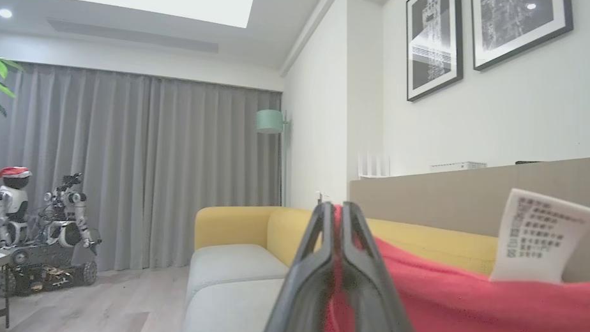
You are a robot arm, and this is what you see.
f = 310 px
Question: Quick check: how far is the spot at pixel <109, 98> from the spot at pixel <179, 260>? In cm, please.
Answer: My estimate is 187.6 centimetres.

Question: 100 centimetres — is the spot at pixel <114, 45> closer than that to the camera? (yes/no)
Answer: no

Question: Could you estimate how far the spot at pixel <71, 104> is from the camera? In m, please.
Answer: The camera is 3.467 metres from the spot at pixel <71, 104>.

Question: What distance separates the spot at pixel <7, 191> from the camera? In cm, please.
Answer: Close to 291.0 centimetres.

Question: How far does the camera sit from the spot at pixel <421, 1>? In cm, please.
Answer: The camera is 172.8 centimetres from the spot at pixel <421, 1>.

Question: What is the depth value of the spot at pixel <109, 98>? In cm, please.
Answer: Depth: 355.8 centimetres.

